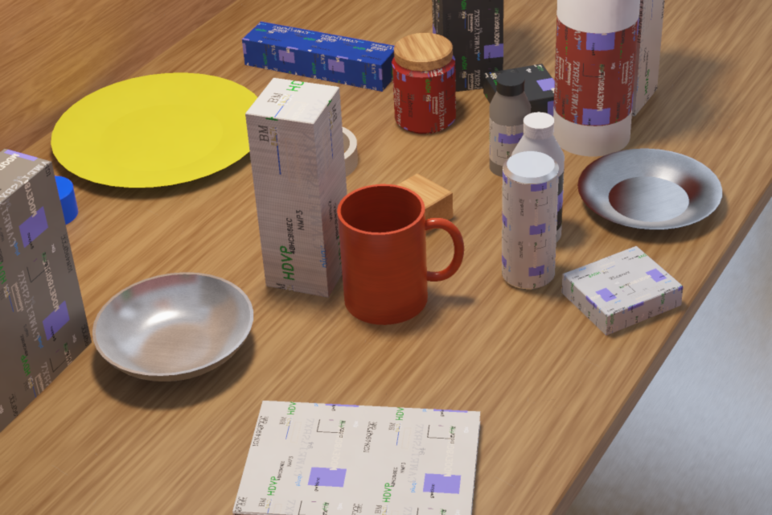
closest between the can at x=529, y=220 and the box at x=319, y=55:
can
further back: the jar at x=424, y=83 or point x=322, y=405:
jar at x=424, y=83
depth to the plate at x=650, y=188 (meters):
1.5
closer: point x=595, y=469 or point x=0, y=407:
point x=0, y=407
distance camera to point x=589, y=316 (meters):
1.3
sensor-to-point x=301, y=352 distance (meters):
1.3
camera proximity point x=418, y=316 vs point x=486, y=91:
point x=418, y=316
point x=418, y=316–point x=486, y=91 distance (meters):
0.4
